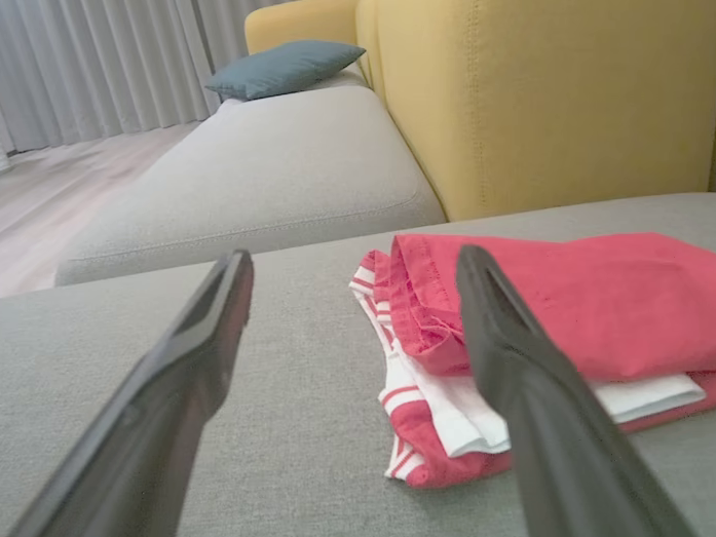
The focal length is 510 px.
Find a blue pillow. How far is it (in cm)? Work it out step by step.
Position in the image: (280, 71)
Opposite edges: (215, 92), (355, 46)
Size in the image = √((355 - 215)² + (92 - 46)²) = 147 px
Real size ≈ 54.3 cm
Depth = focal length · real size / size in the image = 510 · 54.3 / 147 = 188.4 cm
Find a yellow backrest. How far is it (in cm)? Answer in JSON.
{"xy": [545, 32], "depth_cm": 53.1}
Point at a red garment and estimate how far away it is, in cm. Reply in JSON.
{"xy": [650, 309], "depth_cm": 26.2}
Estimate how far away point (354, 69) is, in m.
2.11
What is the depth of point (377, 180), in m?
0.73
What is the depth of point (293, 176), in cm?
76.0
